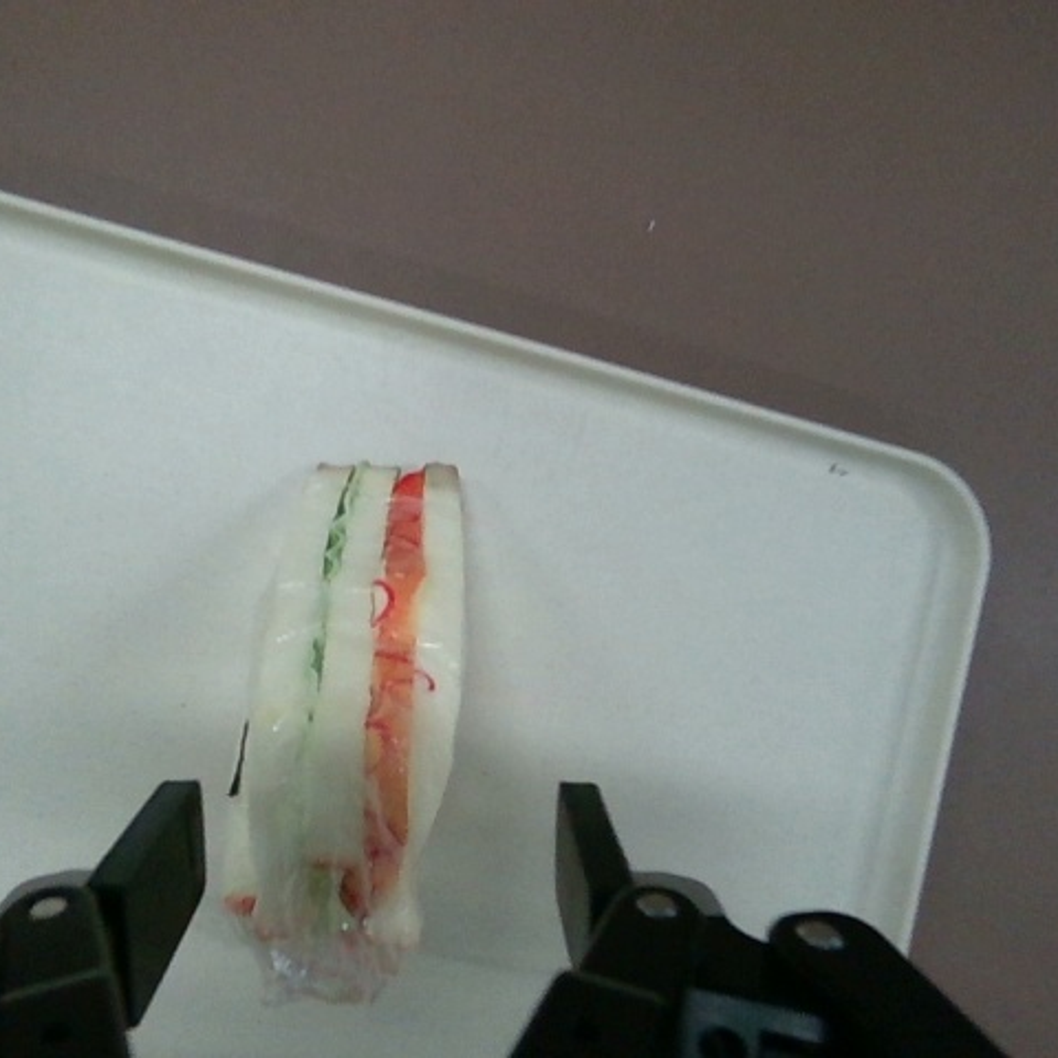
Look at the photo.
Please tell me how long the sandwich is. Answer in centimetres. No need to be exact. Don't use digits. Fourteen centimetres.
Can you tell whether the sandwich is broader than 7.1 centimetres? No.
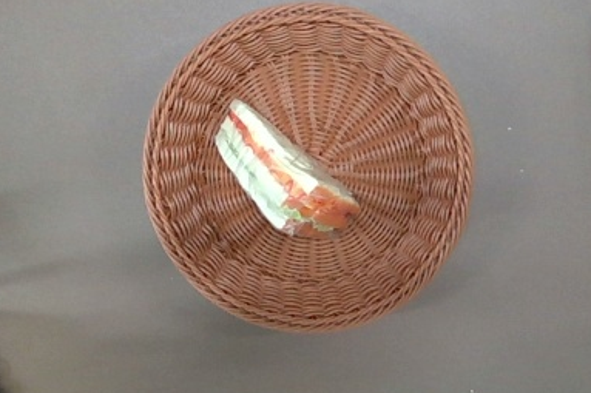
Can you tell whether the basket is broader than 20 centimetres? Yes.
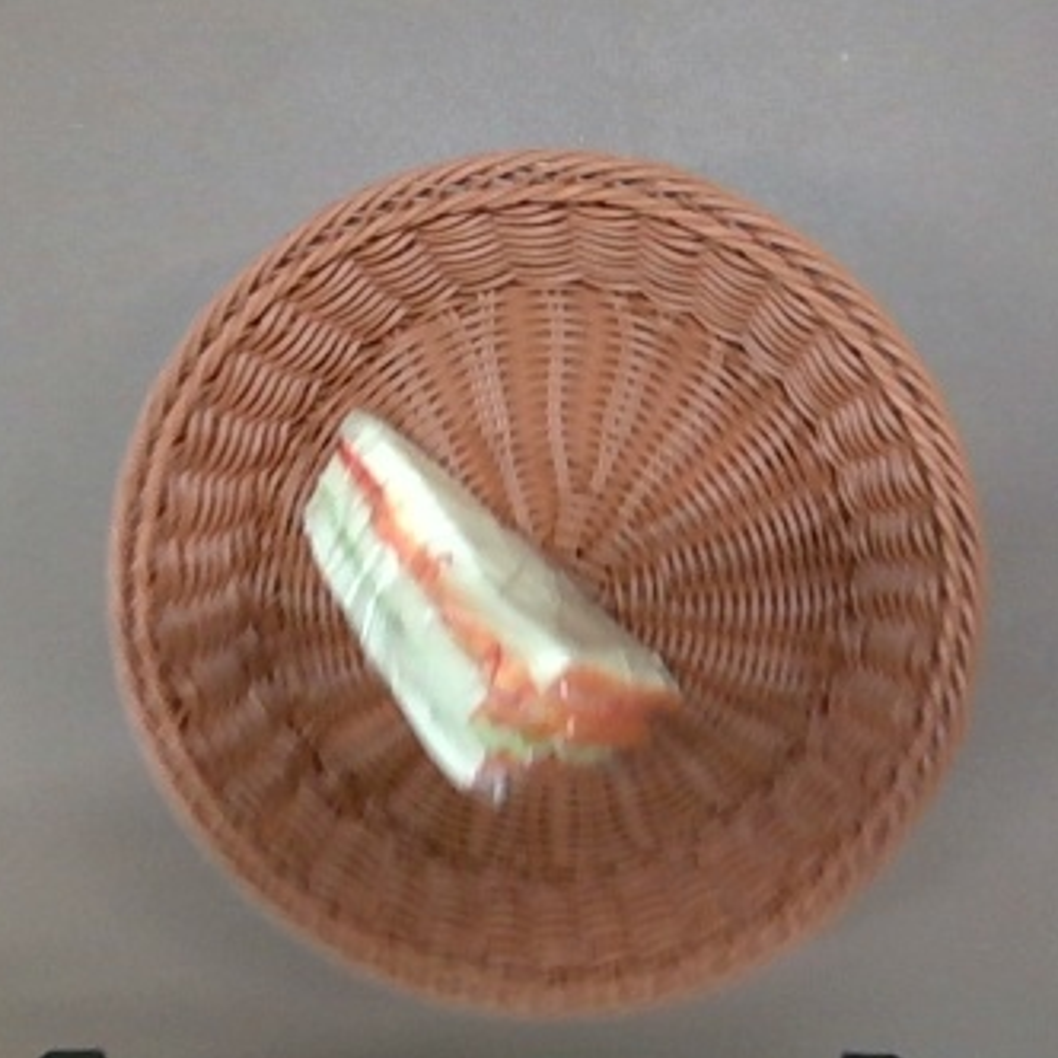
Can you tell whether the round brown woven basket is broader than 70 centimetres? No.
